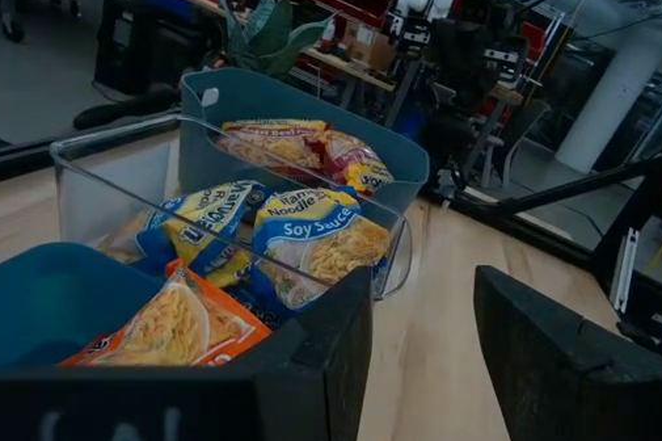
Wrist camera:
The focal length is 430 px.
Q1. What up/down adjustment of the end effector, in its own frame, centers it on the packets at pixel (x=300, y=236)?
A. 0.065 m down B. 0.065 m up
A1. A

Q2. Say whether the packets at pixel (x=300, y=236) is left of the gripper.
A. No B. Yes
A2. B

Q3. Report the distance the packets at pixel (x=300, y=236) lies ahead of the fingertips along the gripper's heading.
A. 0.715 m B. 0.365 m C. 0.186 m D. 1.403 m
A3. C

